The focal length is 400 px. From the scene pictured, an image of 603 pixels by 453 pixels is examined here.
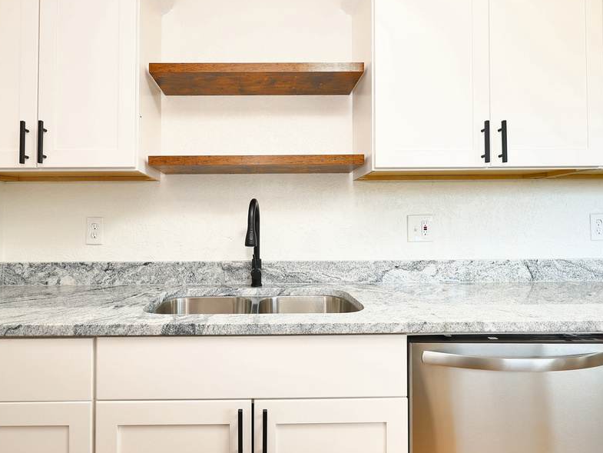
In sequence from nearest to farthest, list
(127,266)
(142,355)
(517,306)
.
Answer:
(142,355) < (517,306) < (127,266)

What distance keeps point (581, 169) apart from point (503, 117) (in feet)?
1.21

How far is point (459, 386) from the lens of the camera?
3.60 ft

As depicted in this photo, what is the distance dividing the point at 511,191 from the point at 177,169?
1.44 metres

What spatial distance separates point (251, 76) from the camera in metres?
1.55

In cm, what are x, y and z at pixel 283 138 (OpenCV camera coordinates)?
(-8, -39, 177)

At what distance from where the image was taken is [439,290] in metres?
1.56

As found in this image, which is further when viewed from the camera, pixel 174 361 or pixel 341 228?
pixel 341 228

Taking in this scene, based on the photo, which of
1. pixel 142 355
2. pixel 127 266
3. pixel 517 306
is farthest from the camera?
pixel 127 266

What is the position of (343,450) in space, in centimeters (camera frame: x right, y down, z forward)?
(11, 60, 109)

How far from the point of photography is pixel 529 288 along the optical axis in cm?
161

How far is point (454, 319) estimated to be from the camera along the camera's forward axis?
111 centimetres

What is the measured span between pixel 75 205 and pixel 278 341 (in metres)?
1.18

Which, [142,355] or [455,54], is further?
[455,54]

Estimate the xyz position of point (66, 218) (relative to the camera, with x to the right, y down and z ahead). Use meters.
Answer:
(-1.01, -0.03, 1.72)

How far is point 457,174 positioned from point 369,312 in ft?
2.67

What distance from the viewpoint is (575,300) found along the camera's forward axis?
4.47ft

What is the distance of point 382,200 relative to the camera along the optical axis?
5.85ft

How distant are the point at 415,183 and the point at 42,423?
1565 millimetres

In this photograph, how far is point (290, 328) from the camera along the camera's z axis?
3.54 ft

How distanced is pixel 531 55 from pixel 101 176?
168 cm

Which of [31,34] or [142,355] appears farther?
[31,34]

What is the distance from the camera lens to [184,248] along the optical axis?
1.75 meters
